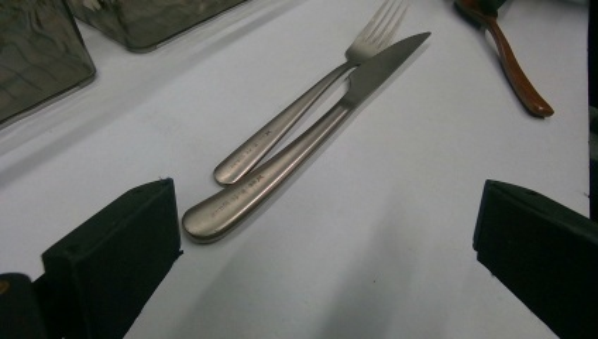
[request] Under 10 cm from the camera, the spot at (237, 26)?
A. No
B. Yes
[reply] A. No
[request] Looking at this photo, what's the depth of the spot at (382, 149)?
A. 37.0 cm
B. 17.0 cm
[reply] B. 17.0 cm
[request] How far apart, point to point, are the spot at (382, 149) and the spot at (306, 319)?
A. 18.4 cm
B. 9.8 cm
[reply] B. 9.8 cm
